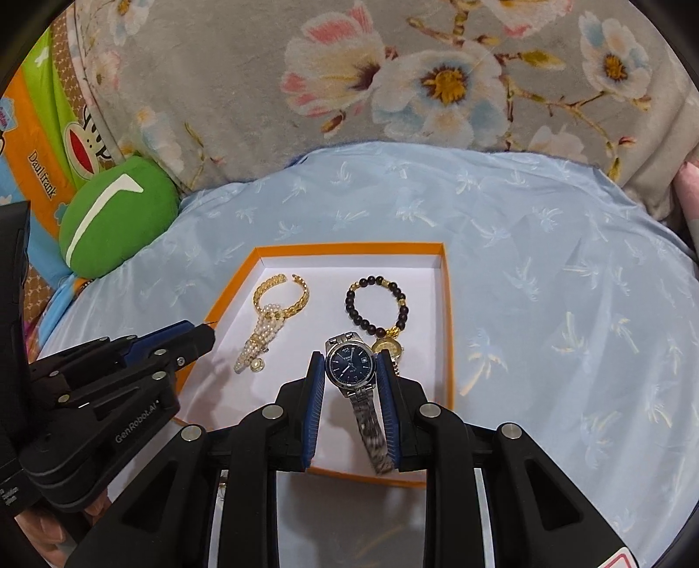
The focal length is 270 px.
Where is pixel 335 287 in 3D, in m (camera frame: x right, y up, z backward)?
(-0.016, 0.007, -0.270)

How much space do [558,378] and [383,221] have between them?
0.868ft

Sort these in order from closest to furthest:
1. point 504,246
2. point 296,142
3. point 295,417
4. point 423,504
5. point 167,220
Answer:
point 295,417 < point 423,504 < point 504,246 < point 296,142 < point 167,220

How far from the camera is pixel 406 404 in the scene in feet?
0.28

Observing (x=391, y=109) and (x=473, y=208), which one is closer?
(x=473, y=208)

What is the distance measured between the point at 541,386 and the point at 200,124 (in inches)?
25.12

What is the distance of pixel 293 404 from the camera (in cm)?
8.5

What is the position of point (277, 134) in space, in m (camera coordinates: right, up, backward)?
(-0.136, 0.294, -0.423)

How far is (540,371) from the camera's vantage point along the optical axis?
0.538 feet

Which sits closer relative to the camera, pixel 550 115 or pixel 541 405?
pixel 541 405

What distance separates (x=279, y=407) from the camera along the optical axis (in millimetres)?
79

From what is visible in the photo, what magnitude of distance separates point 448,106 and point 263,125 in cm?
31.9

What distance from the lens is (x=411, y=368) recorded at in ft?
0.63

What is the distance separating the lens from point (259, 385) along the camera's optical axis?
0.20m

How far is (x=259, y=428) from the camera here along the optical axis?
69 mm

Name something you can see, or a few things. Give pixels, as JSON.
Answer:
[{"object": "small gold watch", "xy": [386, 347]}, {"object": "gold cuff bracelet", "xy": [279, 292]}, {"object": "green cushion", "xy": [115, 216]}, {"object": "pearl bracelet", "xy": [257, 336]}, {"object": "dark bead bracelet", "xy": [378, 306]}, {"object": "orange-rimmed white box", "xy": [445, 306]}]

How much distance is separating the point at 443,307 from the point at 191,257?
36.8 cm

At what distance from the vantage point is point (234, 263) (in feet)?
1.09
